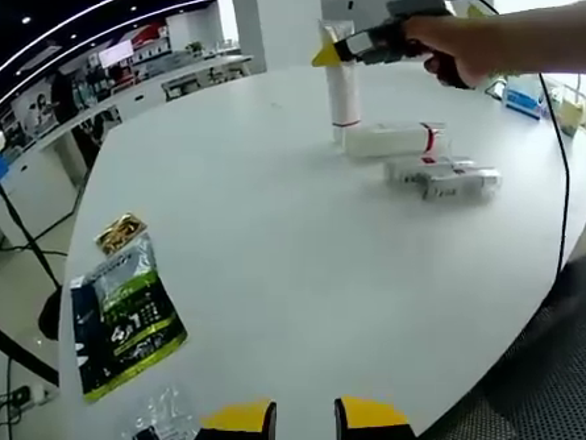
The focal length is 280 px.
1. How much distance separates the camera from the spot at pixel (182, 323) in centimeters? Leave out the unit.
19.5
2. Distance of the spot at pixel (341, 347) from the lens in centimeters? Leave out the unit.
16.8
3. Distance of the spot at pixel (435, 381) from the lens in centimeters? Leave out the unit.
13.8
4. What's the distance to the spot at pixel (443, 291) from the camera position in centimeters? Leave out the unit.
19.0
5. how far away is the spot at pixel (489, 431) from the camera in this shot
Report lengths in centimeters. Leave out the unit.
10.4
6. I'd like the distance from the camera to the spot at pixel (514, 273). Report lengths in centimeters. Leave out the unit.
19.3
